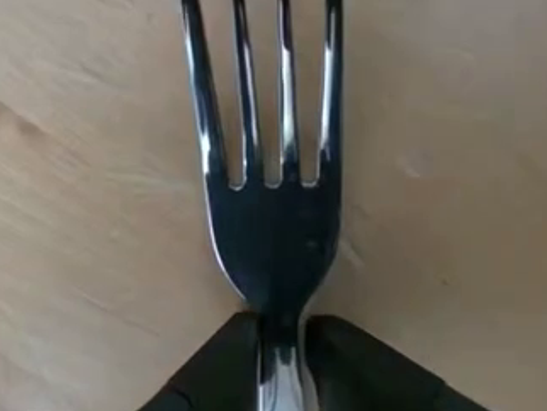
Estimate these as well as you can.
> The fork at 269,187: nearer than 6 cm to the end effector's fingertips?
yep
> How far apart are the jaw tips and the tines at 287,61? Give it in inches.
2 in
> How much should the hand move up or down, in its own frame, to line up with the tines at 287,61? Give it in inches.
up 2 in
